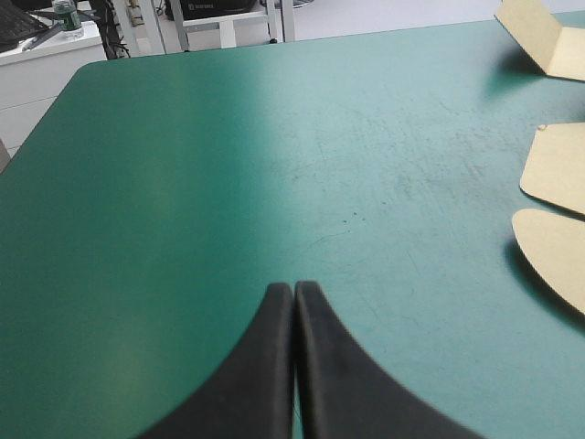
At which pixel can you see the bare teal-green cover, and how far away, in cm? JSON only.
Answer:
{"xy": [228, 165], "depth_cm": 47.1}

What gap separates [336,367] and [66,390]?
277mm

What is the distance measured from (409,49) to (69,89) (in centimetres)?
49.5

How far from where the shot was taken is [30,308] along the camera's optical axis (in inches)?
13.56

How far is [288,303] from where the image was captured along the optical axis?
4.04 inches

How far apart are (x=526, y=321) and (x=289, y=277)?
0.164m

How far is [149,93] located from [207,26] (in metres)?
2.446

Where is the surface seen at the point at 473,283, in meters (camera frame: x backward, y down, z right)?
(-0.328, 0.063, 0.133)

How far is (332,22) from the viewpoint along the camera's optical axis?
2881mm

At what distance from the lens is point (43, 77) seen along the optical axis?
4.771 feet

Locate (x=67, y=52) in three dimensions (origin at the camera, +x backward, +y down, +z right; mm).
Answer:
(-1444, -457, -702)

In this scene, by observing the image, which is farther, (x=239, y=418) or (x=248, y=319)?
(x=248, y=319)

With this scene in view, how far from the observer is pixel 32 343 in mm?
320

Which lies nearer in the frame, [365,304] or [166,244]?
[365,304]

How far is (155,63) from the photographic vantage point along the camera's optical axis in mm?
706

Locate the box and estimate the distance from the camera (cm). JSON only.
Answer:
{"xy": [561, 256], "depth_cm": 34.1}

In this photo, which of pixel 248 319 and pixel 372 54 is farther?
pixel 372 54

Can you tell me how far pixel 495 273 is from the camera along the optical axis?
1.096 feet

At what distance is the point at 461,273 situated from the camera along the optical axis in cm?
33.7
